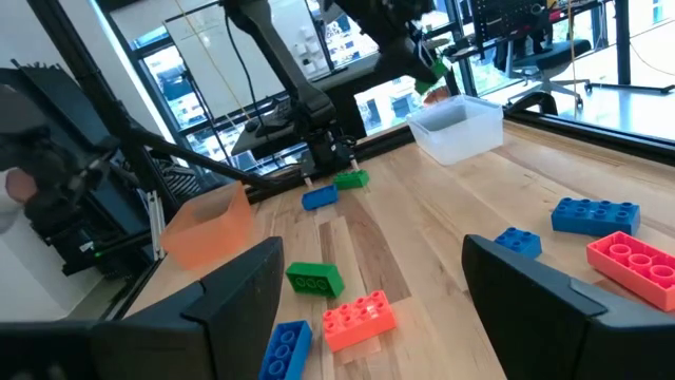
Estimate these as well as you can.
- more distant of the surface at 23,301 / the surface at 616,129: the surface at 23,301
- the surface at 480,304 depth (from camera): 0.09 meters
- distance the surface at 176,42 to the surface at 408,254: 3.40 meters
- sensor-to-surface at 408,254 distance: 0.40 meters
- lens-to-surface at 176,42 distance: 3.06 meters
